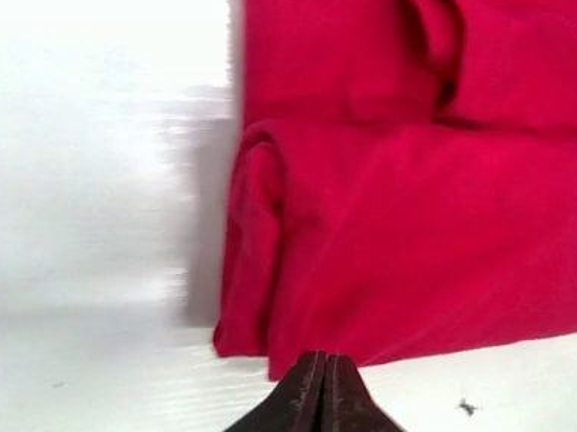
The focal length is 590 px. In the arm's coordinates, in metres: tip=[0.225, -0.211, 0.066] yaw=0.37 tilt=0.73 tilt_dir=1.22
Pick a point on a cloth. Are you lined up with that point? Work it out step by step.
Cloth: at (457, 179)
Where the gripper would land if lowered straight down: (275, 322)
Error right in the picture ≈ 0.060 m
Error up in the picture ≈ 0.038 m
Picture right, in the arm's axes = (cos(yaw), sin(yaw)) = (cos(0.37), sin(0.37)) = (0.932, 0.362)
Picture up, in the arm's axes = (-sin(yaw), cos(yaw)) = (-0.362, 0.932)
Move = error right * picture right + error up * picture up = 0.060 * (0.932, 0.362) + 0.038 * (-0.362, 0.932) = (0.042, 0.057) m
Goal = tip + move = (0.225, -0.211) + (0.042, 0.057) = (0.267, -0.154) m
Distance to move = sqrt(0.042^2 + 0.057^2) = 0.071 m
Lined up (within 0.02 m)? 0.071 >= 0.02, so no
